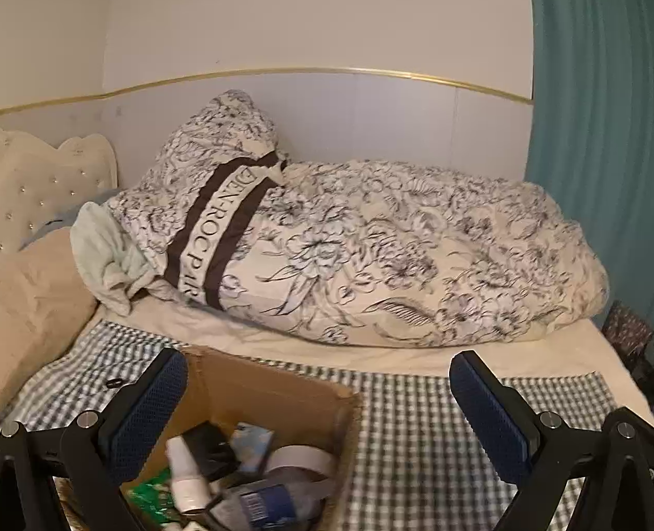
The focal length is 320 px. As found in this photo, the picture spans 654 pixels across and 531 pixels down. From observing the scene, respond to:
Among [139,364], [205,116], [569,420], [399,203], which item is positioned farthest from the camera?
[205,116]

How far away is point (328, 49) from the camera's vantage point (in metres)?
1.038

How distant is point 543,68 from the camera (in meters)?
0.887

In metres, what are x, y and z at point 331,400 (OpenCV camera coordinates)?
(0.005, 0.148, 0.330)

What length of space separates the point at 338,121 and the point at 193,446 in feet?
3.823

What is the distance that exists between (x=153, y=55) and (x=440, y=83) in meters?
1.314

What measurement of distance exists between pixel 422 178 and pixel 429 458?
650 millimetres

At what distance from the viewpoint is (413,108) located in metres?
1.086

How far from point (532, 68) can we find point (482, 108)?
1.021ft

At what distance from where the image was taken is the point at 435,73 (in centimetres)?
100.8

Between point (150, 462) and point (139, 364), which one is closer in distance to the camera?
point (150, 462)

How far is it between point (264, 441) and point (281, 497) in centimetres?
12.9

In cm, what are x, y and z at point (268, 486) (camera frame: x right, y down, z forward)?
(-5.9, 22.9, 27.0)

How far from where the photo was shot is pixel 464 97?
1024mm

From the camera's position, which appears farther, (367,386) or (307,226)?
(307,226)

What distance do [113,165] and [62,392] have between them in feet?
4.671

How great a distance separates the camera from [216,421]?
417 mm

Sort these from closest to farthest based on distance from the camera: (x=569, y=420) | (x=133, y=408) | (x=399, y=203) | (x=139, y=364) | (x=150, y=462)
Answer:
(x=133, y=408)
(x=150, y=462)
(x=569, y=420)
(x=139, y=364)
(x=399, y=203)

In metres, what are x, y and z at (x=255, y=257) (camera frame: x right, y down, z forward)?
(-0.129, -0.013, 0.567)

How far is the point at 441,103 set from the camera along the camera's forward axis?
1.056 m

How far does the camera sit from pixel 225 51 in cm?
109.3

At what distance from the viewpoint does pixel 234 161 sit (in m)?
0.667

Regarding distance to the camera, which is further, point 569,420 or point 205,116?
point 205,116
